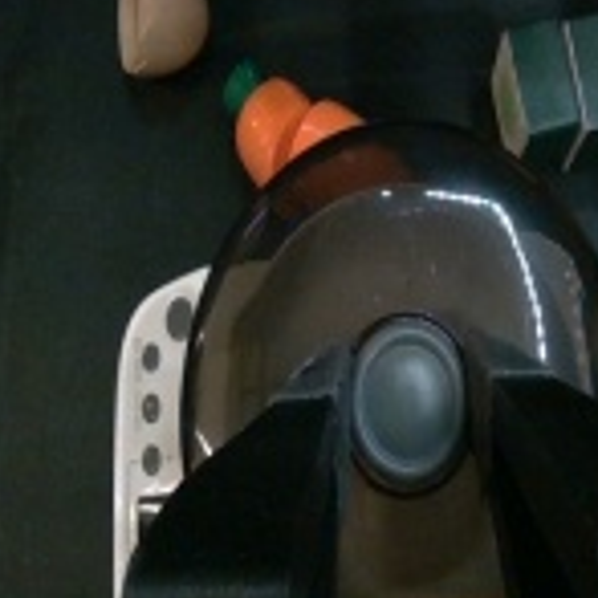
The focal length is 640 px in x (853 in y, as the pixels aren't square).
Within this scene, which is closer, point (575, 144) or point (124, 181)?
point (575, 144)

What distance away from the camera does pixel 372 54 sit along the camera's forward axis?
0.291 meters

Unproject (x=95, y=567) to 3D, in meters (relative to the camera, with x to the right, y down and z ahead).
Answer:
(-0.081, 0.081, 0.268)

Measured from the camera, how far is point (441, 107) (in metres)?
0.282

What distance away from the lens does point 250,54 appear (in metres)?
0.299

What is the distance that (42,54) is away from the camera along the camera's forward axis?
1.027 feet

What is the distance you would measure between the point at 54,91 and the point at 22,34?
2.9cm

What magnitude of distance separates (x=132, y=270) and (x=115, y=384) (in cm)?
3.7

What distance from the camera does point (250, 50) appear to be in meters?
0.300

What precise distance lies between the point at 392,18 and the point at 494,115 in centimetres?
5.9

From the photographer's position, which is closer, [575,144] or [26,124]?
[575,144]

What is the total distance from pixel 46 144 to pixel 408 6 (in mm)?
173

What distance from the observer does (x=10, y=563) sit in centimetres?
27.3

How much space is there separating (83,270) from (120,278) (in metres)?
0.017

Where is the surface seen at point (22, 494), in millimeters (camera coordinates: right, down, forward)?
(-112, 60, 277)

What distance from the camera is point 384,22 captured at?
0.964 ft

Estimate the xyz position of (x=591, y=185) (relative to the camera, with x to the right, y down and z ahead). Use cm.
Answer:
(12.8, -3.7, 26.6)

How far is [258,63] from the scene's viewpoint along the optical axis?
11.74 inches

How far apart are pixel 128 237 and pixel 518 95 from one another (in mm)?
172

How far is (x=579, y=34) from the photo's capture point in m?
0.240
